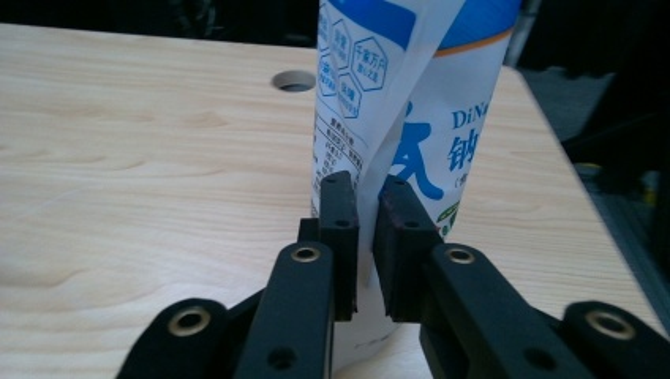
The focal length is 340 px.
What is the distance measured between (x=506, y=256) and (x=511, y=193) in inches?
2.40

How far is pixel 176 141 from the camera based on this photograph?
28.8 cm

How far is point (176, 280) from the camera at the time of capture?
19.6 centimetres

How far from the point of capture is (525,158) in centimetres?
28.3

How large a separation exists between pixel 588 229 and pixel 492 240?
0.071 meters

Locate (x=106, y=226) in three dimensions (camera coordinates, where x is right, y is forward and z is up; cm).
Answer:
(-14.8, 22.2, -2.4)

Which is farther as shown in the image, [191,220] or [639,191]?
[639,191]

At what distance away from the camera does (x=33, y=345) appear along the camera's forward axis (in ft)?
0.555

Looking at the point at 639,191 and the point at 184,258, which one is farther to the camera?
the point at 639,191

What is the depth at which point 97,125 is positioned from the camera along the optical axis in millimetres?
301

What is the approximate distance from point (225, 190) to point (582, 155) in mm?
1167

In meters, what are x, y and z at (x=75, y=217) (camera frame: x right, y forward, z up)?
(-0.173, 0.227, -0.019)

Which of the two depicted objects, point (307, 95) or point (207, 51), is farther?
point (207, 51)

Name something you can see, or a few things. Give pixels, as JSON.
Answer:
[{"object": "pouch", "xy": [411, 95]}]

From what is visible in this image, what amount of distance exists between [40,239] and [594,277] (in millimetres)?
342

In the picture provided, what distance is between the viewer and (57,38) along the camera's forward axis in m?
0.429

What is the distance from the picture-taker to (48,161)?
0.266 meters

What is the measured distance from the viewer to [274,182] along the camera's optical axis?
25.6 centimetres
